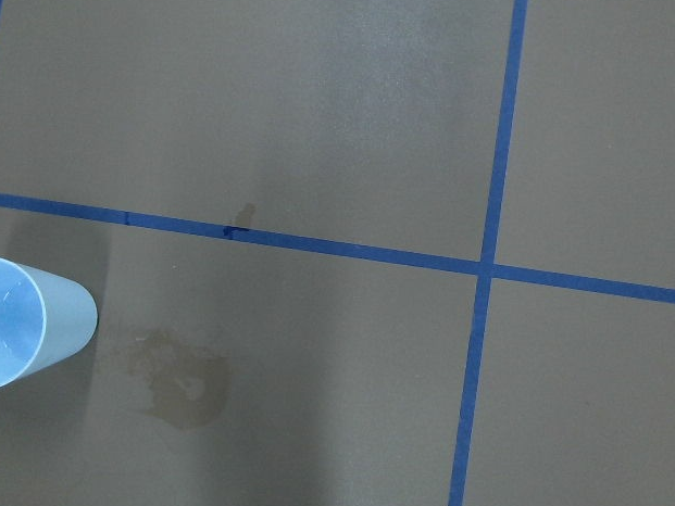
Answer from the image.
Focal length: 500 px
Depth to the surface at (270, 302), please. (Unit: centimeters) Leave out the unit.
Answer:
36.5
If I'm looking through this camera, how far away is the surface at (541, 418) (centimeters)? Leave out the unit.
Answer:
35.6
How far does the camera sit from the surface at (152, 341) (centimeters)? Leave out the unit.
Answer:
36.6
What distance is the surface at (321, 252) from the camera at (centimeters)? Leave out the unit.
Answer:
36.7
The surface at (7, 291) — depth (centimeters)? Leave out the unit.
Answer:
34.9
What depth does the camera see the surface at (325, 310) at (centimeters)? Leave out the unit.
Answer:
36.4
